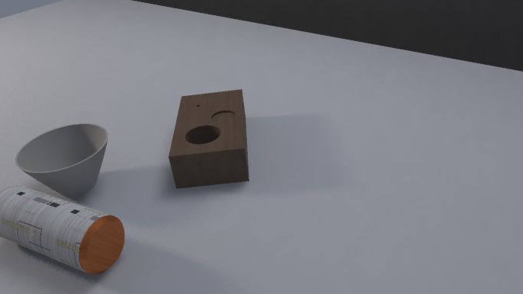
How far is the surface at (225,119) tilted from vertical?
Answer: 83°
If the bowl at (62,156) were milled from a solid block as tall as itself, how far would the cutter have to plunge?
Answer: 0.053 m
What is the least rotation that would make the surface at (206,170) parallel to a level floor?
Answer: 90°
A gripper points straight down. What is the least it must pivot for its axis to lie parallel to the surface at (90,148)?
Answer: 28°
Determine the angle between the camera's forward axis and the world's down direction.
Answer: 57°
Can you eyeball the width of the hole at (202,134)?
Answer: 0.041 m
